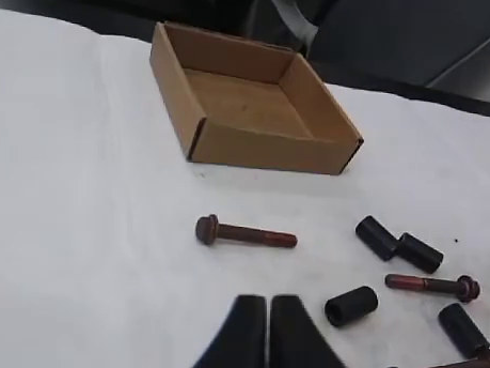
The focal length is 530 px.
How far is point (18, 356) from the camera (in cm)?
24.4
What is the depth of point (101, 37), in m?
0.502
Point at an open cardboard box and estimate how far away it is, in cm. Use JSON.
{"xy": [252, 102], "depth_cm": 51.8}
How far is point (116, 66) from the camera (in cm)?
47.3
